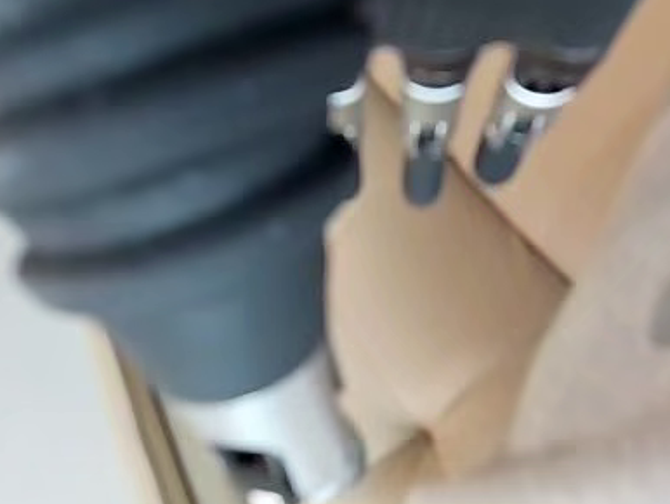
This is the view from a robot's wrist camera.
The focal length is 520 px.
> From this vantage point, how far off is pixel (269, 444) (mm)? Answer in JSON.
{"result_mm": 74}
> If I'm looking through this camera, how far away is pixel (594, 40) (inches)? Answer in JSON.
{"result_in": 3.4}
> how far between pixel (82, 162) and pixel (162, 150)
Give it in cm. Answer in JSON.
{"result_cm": 0.7}
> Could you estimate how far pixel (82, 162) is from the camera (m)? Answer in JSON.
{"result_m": 0.051}
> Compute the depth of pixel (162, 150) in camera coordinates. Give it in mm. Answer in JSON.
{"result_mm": 52}
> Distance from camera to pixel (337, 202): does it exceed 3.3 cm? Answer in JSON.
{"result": true}
